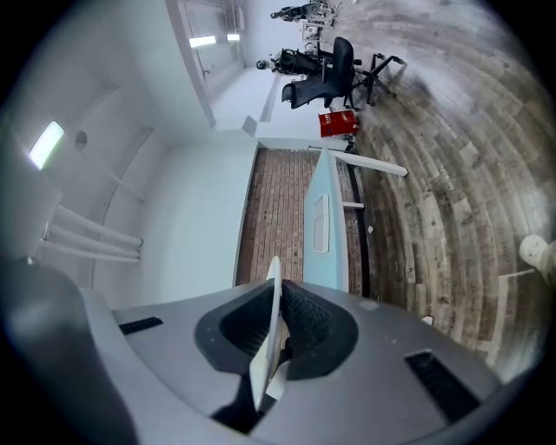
Tell me how far it is between the spot at (282, 257) and the spot at (201, 195).
[A] 12.1 feet
[B] 7.2 feet
[C] 20.3 feet
[D] 4.3 feet
D
How far away does the spot at (193, 152) sit from the point where this was shot?
[A] 6.1 feet
[B] 3.6 feet
A
Quick check: how far is the spot at (291, 133) from the spot at (193, 152)?
[A] 5.4 feet
[B] 11.2 feet
[C] 22.9 feet
A
Tell me how far into the scene the spot at (291, 133) sits, measured from the camera.
[A] 5.9 feet
[B] 8.8 feet
A
depth of the spot at (282, 257)
[A] 8.5 feet
[B] 2.6 feet
[C] 15.4 feet
[D] 4.7 feet
D
please estimate depth for the spot at (201, 195)
[A] 5.1 feet
[B] 2.7 feet
A
Say which is more distant from the camera: the spot at (215, 286) or the spot at (299, 190).
[A] the spot at (299, 190)
[B] the spot at (215, 286)
A
Estimate the distance between the camera and the spot at (296, 143).
[A] 6.1 feet
[B] 9.0 feet
A
